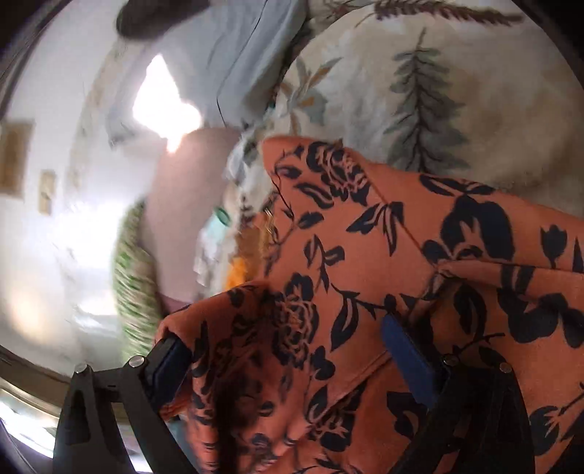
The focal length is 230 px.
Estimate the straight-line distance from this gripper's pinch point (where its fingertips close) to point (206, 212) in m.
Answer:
0.36

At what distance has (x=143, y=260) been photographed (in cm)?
44.6

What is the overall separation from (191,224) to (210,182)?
9.6 cm

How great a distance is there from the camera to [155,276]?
0.46 m

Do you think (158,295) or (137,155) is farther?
(137,155)

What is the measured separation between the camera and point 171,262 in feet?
1.49

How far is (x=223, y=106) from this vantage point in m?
0.29

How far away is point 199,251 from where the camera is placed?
1.403 feet

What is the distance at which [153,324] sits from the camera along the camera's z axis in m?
0.46

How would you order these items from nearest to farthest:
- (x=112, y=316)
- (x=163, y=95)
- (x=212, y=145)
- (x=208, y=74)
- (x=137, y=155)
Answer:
(x=208, y=74)
(x=163, y=95)
(x=212, y=145)
(x=137, y=155)
(x=112, y=316)

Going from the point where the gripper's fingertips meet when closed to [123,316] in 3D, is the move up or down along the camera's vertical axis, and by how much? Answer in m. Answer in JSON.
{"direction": "down", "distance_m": 0.121}

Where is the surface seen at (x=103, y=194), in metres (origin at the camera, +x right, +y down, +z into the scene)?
(-0.650, -0.196, 0.551)

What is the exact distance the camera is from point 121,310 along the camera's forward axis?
1.311ft

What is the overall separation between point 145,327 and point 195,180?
367 mm

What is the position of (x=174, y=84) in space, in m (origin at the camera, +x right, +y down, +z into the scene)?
(-0.185, -0.265, 0.244)

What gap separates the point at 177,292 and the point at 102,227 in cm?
45.9

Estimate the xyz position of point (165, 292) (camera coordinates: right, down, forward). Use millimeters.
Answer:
(-307, 104, 480)

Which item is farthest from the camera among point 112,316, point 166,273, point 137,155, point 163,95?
point 112,316

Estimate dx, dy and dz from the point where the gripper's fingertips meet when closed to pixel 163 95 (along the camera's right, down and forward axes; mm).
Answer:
(-218, -302, 136)

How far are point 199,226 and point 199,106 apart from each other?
24.0 centimetres

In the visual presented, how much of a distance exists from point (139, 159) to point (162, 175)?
1.047 ft

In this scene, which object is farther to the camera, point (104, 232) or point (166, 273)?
point (104, 232)

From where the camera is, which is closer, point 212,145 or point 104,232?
point 212,145

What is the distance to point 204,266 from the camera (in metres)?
0.38

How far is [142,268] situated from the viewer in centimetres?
44.1

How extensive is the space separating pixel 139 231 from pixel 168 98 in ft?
1.02
